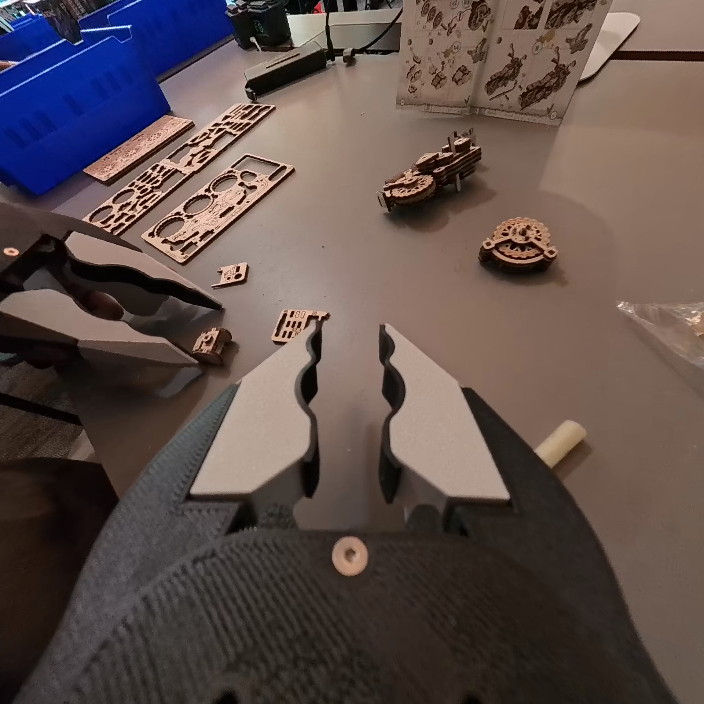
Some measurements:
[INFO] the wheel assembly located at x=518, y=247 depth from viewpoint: 7.6 in.
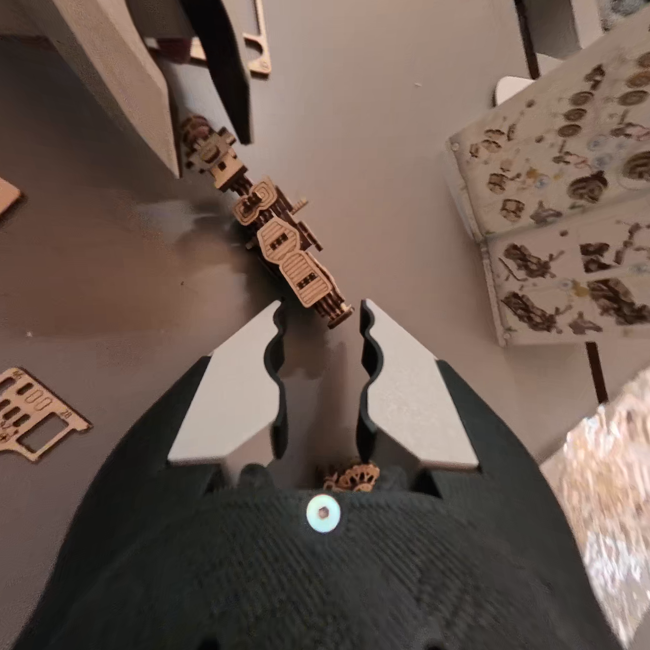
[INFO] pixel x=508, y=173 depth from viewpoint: 7.6 in.
